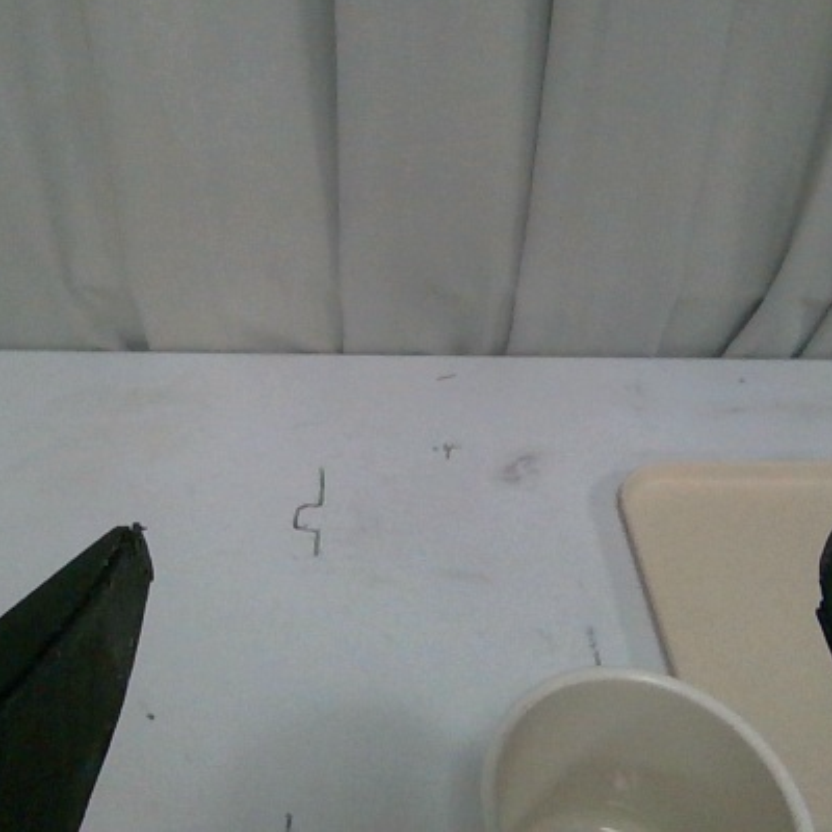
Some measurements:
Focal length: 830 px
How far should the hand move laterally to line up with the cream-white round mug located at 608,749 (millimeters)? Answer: Right by 70mm.
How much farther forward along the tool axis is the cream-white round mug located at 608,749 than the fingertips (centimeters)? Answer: 11.0cm.
